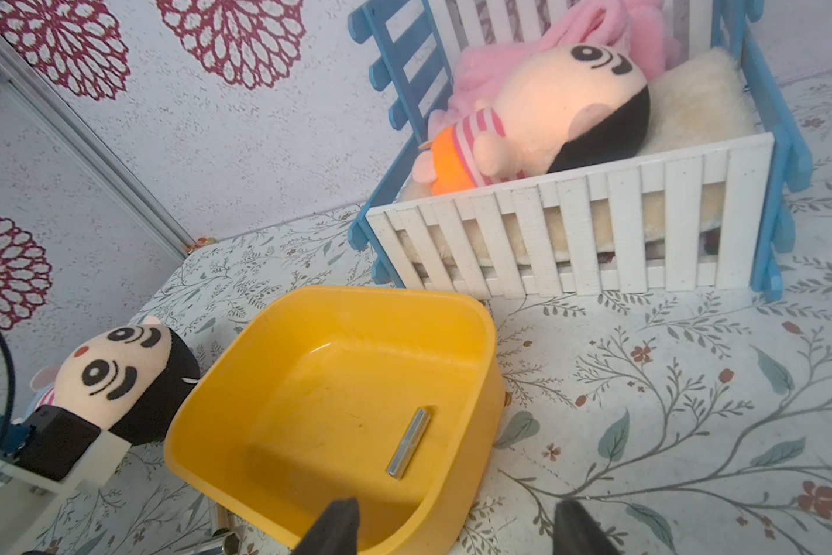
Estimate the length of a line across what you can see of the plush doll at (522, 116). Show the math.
Actual size ≈ 15.7 cm
Edges: (438, 133), (648, 91)
Size in the image = sqrt((648 - 438)^2 + (133 - 91)^2) = 214 px
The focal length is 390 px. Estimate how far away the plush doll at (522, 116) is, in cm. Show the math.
Depth = focal length * actual size / size in the image = 390 * 15.7 / 214 = 28.6 cm
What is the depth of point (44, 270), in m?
0.622
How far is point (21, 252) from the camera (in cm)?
60.1
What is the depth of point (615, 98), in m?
0.258
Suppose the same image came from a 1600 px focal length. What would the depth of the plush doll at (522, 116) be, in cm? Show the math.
Depth = focal length * actual size / size in the image = 1600 * 15.7 / 214 = 117.4 cm
